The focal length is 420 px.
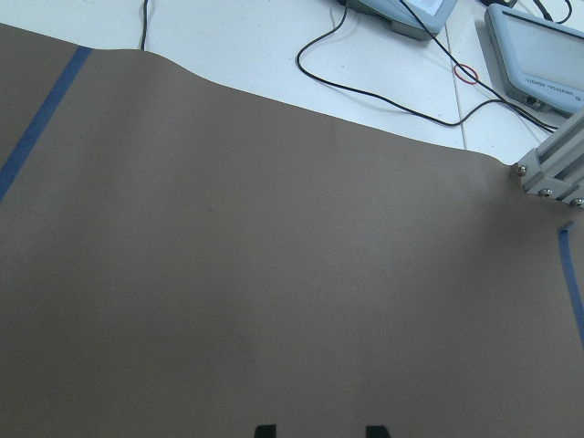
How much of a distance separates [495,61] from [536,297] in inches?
19.91

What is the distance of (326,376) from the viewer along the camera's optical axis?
0.791 feet

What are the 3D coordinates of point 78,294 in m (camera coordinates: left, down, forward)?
(0.116, 0.039, 0.229)

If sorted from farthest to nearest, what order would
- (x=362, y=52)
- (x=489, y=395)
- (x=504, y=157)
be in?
(x=362, y=52) → (x=504, y=157) → (x=489, y=395)

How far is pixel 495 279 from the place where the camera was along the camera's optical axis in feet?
1.019

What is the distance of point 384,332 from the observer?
26.5 centimetres

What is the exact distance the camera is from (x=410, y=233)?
31.2 cm

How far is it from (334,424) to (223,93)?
0.249 m

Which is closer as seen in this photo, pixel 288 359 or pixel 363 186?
pixel 288 359

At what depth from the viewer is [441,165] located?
1.173ft

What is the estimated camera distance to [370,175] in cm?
33.2

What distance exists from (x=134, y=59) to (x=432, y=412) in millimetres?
322

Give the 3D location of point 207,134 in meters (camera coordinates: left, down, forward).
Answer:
(0.062, -0.064, 0.311)

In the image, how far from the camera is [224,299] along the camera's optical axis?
9.81 inches

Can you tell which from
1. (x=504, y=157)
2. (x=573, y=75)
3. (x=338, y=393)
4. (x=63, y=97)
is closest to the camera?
(x=338, y=393)

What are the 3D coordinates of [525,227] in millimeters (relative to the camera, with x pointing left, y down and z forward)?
(-189, 5, 345)

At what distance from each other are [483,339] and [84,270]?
25.1cm

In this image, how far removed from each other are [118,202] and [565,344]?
0.317 m

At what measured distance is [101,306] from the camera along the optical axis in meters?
0.229

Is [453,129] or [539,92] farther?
[539,92]

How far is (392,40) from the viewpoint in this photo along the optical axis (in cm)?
63.3

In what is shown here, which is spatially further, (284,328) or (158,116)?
(158,116)

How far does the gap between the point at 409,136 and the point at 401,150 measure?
19.2 centimetres
